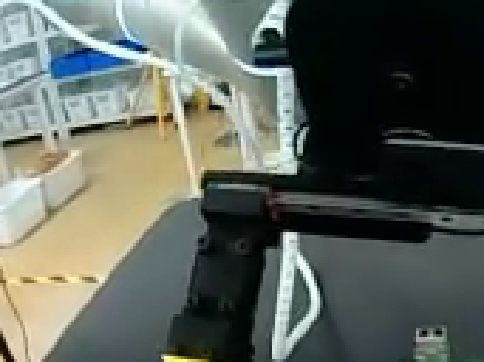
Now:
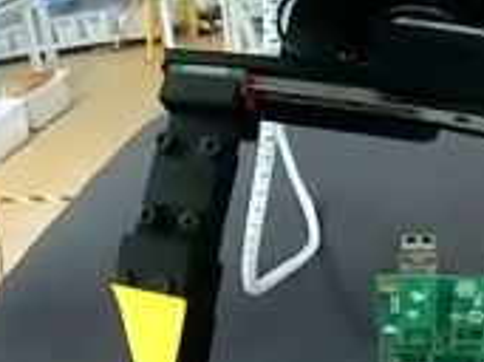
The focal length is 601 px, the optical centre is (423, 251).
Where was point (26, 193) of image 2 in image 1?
[47, 274]
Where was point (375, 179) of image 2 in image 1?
[390, 259]
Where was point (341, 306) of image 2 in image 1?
out of view
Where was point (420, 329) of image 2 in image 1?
out of view
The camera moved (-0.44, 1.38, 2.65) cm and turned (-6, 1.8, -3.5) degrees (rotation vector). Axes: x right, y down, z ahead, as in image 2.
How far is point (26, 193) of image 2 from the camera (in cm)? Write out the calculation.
Match in image 1: (47, 274)
Lens distortion: too large to triangulate
Estimated depth ≈ 221.3 cm
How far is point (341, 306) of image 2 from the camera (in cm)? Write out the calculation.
Match in image 1: out of view, so can't triangulate
Estimated depth ≈ 46.5 cm
